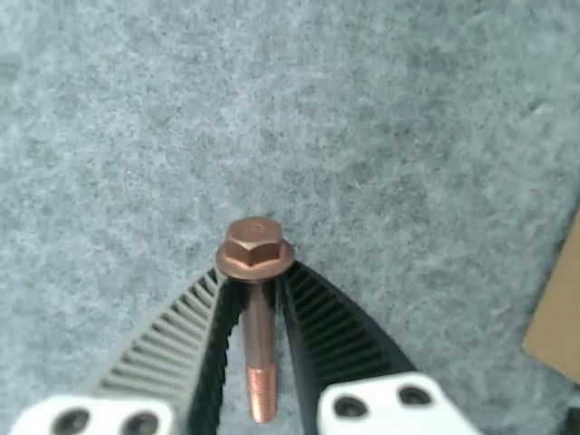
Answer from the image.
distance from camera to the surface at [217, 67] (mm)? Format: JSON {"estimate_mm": 122}
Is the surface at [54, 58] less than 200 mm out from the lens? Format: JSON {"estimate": true}
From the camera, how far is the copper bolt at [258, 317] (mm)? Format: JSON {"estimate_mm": 115}
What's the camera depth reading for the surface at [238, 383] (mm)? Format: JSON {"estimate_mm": 135}
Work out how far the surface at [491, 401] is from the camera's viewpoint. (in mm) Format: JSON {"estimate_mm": 142}
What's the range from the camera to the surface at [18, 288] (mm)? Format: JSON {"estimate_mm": 126}
